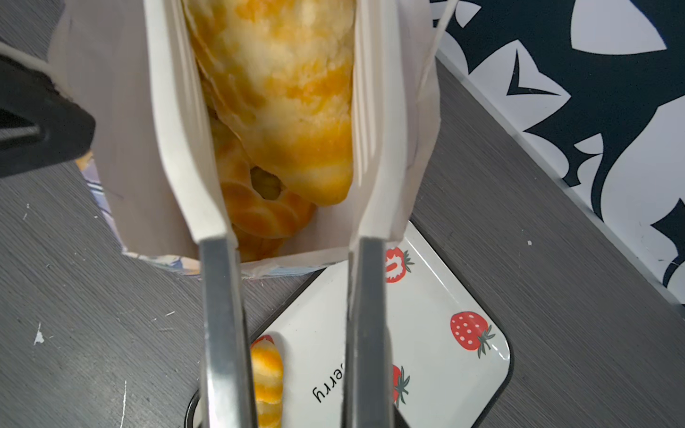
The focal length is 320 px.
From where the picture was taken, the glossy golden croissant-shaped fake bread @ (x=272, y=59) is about 11 centimetres away.
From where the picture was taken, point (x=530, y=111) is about 53 centimetres away.
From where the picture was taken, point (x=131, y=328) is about 32 centimetres away.
